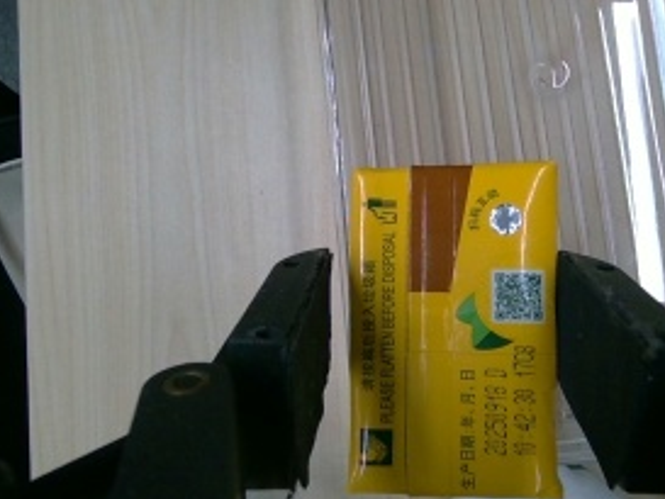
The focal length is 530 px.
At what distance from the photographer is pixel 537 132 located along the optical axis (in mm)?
208

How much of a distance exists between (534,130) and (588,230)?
0.05 metres

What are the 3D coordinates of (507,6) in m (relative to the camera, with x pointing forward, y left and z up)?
(0.216, -0.074, 0.103)

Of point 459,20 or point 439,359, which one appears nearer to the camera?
point 439,359

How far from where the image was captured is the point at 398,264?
87 mm

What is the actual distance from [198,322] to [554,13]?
19.7cm

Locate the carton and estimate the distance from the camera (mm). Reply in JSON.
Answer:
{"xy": [456, 324], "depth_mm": 83}

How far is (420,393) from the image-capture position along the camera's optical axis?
0.08 metres

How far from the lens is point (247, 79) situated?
237 mm

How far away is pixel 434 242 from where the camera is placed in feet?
0.28

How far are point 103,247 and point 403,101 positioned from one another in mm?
145

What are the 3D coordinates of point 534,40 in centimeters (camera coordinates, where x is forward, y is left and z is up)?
(21.2, -8.4, 8.7)

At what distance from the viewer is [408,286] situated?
0.09 m

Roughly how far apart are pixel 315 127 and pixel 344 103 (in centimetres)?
1.6

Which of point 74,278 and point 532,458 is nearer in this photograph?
point 532,458

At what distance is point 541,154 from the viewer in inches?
8.11

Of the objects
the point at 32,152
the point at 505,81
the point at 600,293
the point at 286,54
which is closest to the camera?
the point at 600,293

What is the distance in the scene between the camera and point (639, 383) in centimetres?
6.2
